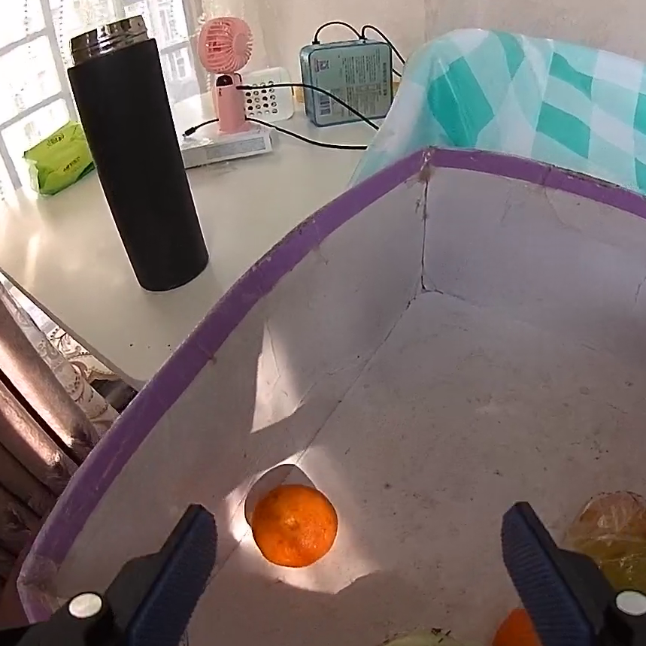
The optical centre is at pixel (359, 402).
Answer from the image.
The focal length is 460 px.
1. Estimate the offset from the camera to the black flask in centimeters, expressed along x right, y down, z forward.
(-15.6, -16.1, 27.0)
